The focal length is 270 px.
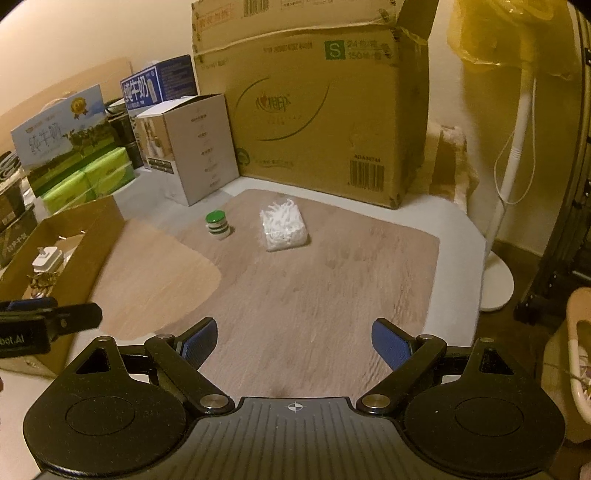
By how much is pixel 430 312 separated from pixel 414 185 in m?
0.272

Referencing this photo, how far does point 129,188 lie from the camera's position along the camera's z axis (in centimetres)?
59.1

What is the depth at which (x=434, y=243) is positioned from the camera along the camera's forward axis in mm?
333

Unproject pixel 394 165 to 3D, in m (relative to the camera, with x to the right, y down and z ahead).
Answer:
(0.140, -0.126, 0.357)

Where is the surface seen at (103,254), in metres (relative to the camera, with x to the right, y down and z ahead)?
(-0.316, -0.001, 0.377)

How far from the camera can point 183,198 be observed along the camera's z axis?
46.9cm

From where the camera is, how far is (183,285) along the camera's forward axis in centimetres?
32.4

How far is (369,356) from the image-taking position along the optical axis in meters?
0.233

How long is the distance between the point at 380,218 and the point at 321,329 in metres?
0.206

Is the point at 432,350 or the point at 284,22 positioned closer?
the point at 432,350

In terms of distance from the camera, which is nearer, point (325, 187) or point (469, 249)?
point (469, 249)

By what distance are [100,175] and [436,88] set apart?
3.392 feet

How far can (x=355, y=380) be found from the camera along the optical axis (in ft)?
0.711

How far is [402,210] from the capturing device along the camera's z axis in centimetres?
39.8

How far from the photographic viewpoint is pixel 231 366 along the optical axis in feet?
0.788

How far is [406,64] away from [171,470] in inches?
16.56

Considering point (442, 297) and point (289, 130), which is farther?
point (289, 130)

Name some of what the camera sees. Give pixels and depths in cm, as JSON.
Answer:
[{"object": "fan stand", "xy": [498, 284], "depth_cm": 78.7}, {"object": "shallow cardboard tray", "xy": [90, 236], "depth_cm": 34.6}, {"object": "large cardboard box", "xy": [310, 107], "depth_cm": 36.7}, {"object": "mat", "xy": [314, 280], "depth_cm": 31.3}, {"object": "green-capped small jar", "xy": [218, 224], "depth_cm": 37.7}]
